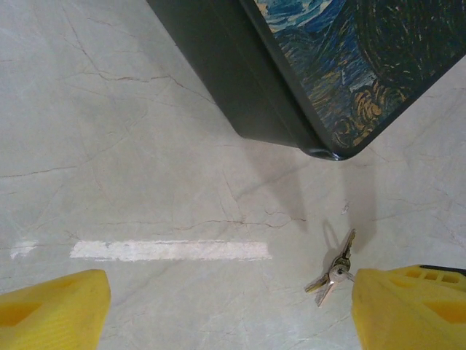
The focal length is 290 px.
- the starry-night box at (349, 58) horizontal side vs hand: right
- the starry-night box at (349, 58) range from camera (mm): 100
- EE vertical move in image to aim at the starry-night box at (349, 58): up
